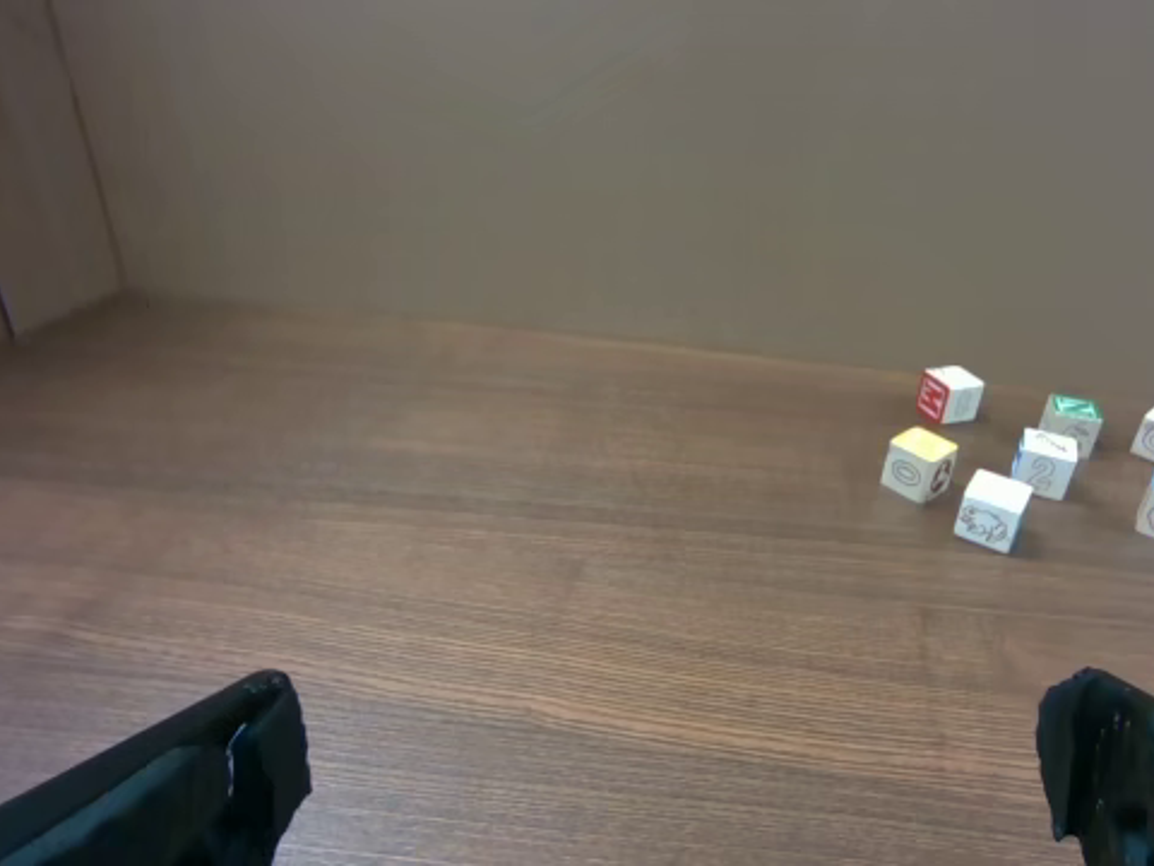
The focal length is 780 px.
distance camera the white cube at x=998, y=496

About 41.1 cm.

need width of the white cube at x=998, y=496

About 3.0 cm.

